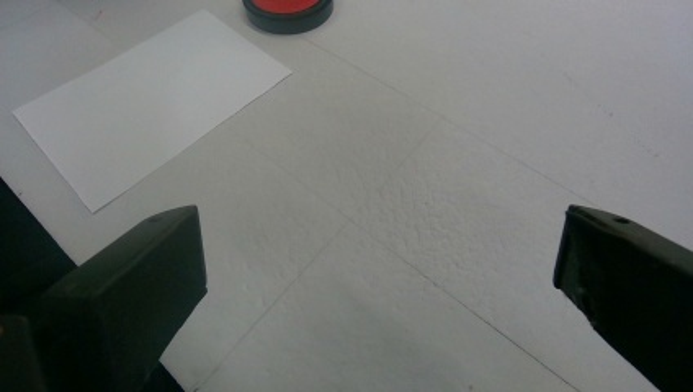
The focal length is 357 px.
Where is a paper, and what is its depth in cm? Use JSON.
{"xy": [147, 98], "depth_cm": 23.2}
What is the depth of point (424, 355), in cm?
15.9
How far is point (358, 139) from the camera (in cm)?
21.6
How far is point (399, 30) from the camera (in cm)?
26.4
